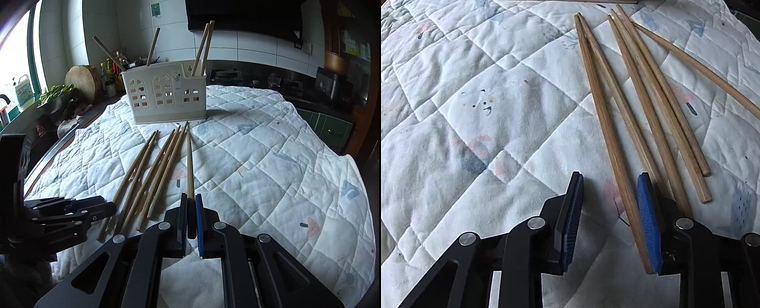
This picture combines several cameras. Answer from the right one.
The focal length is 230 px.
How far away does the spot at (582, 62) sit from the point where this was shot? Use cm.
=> 18.4 centimetres
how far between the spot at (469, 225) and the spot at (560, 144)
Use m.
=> 0.074 metres
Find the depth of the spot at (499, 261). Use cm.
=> 7.4 centimetres
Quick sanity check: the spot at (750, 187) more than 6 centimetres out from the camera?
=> yes
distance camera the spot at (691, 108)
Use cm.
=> 17.7 centimetres
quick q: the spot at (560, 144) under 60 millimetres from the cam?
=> no
